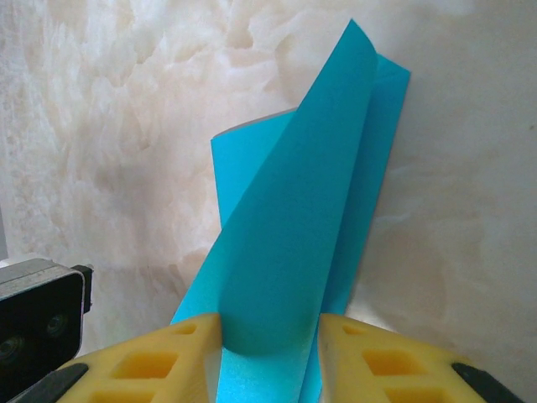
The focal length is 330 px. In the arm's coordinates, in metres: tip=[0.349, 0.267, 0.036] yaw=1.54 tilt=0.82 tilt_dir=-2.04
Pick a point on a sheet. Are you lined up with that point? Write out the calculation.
Sheet: at (301, 252)
Where the gripper would land, going straight down: (270, 329)
Gap right in the picture ≈ 0.009 m
Gap up in the picture ≈ 0.024 m
Picture right, in the arm's axes = (cos(yaw), sin(yaw)) = (cos(1.54), sin(1.54)) = (0.031, 1.000)
Picture up, in the arm's axes = (-sin(yaw), cos(yaw)) = (-1.000, 0.031)
Move = gap right × picture right + gap up × picture up = 0.009 × (0.031, 1.000) + 0.024 × (-1.000, 0.031) = (-0.024, 0.010) m
Goal = tip + move = (0.349, 0.267) + (-0.024, 0.010) = (0.325, 0.277) m
Length of the move = √((-0.024)² + 0.010²) = 0.026 m
Lined up (within 0.02 m)? 0.026 ≥ 0.02, so no
